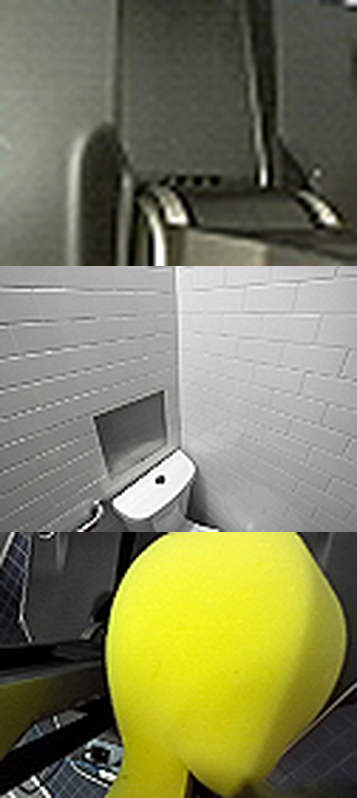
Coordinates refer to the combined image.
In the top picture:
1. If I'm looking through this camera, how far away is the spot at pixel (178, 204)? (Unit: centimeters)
37 centimeters
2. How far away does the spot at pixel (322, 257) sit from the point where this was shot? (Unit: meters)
0.25 meters
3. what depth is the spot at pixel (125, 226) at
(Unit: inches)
15 inches
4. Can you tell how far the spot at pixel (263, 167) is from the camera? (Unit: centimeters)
55 centimeters
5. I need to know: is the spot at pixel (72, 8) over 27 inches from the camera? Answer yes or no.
No
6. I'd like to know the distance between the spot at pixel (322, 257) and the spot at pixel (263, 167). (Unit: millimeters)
304 millimeters
